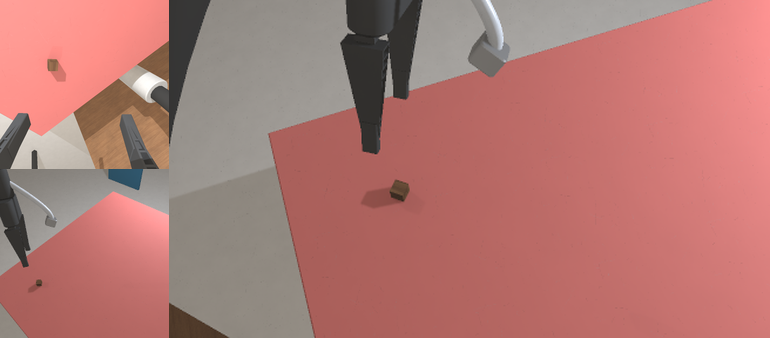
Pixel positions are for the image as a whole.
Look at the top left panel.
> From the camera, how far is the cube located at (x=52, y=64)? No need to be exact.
26 centimeters
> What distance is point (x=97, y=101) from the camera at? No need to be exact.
84 centimeters
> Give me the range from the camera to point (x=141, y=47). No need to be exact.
33 centimeters
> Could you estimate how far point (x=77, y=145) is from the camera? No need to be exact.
186 centimeters
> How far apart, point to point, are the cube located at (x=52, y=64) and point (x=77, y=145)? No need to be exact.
185 centimeters
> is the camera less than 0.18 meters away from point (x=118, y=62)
No
